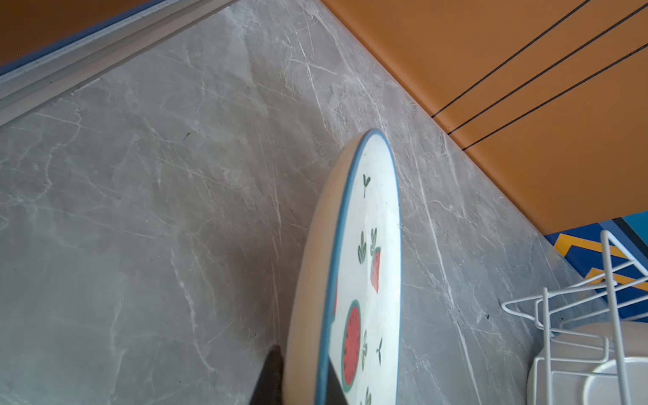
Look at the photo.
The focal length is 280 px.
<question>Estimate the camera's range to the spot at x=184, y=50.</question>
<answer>26.3 cm</answer>
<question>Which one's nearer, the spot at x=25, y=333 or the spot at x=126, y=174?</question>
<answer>the spot at x=25, y=333</answer>
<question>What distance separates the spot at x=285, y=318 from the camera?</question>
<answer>22.9 cm</answer>
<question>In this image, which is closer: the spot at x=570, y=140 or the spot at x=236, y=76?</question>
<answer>the spot at x=236, y=76</answer>
